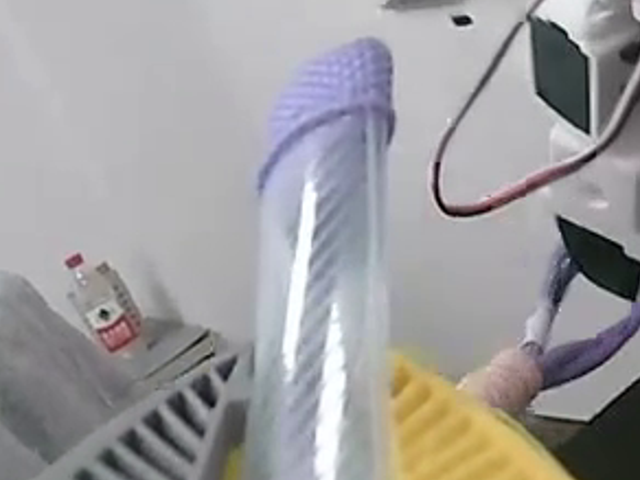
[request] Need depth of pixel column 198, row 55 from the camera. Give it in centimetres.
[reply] Roughly 124.3 centimetres.
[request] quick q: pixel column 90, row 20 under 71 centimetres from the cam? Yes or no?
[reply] No.
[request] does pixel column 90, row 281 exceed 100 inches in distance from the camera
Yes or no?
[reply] No.
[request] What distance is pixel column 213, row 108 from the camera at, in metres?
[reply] It's about 1.270 metres away.
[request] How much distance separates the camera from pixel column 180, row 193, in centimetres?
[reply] It's about 130.7 centimetres away.
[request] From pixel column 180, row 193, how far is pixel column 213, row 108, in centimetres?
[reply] About 12.3 centimetres apart.
